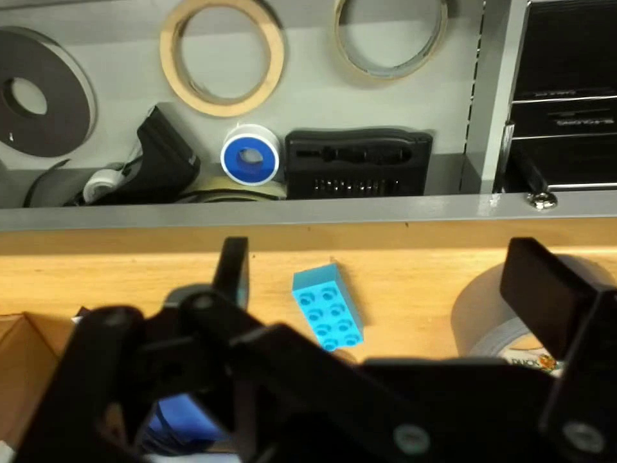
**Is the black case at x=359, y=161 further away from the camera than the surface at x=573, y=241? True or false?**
True.

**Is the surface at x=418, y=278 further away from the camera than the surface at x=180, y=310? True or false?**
True.

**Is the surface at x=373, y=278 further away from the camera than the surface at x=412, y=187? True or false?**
False.

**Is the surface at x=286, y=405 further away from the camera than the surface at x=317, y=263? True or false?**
False.

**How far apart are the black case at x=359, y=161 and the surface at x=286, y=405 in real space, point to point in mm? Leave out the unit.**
387

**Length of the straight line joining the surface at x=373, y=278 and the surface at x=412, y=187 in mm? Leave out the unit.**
135

